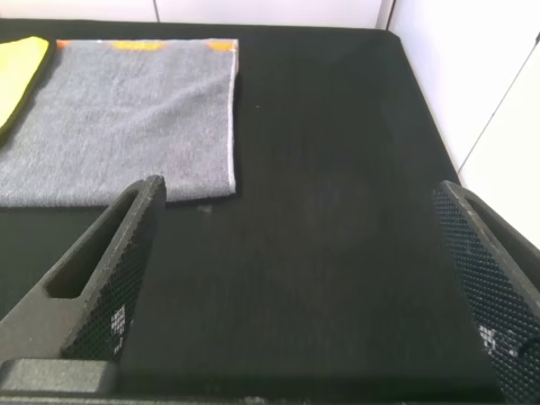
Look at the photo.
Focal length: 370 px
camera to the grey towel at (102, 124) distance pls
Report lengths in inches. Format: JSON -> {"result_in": 18.2}
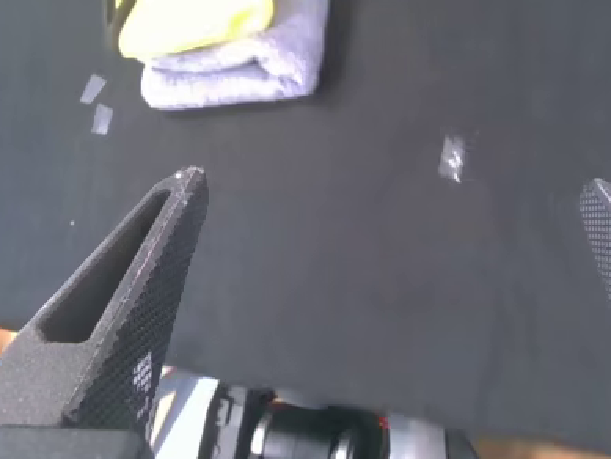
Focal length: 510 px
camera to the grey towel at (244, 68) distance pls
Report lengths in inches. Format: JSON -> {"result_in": 15.8}
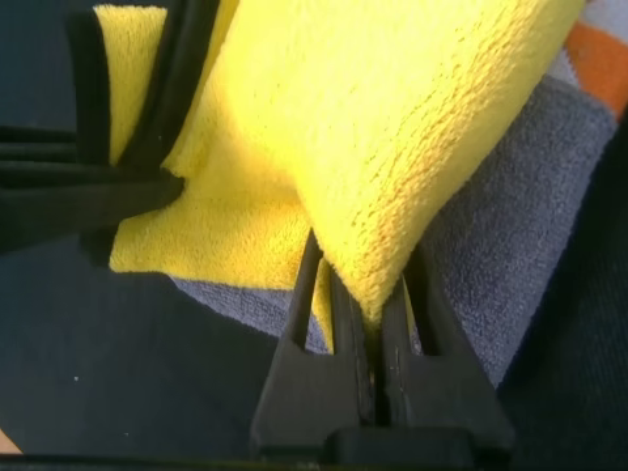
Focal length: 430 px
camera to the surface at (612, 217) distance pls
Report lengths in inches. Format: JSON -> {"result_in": 5.9}
